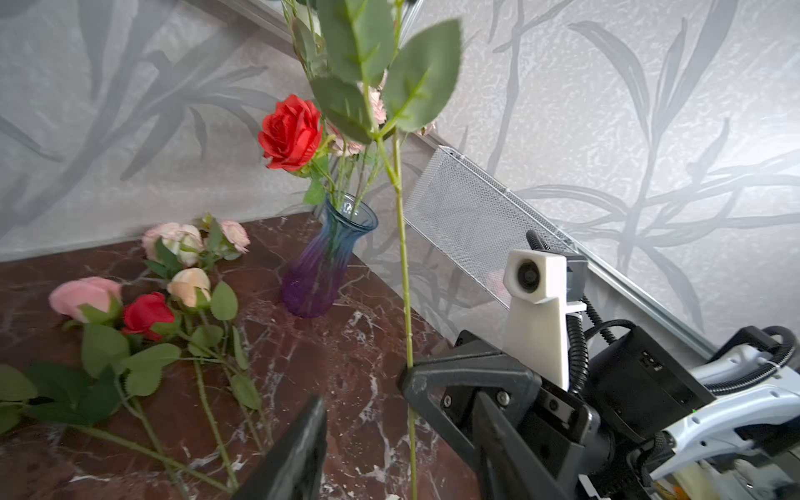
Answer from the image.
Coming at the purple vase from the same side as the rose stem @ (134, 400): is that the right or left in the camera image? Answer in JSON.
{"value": "left"}
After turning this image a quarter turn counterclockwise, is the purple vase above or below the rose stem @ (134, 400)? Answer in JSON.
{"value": "above"}
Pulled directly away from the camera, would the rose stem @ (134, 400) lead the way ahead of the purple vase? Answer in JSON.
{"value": "no"}
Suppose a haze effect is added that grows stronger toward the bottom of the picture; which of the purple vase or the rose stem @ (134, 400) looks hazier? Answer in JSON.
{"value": "the rose stem"}
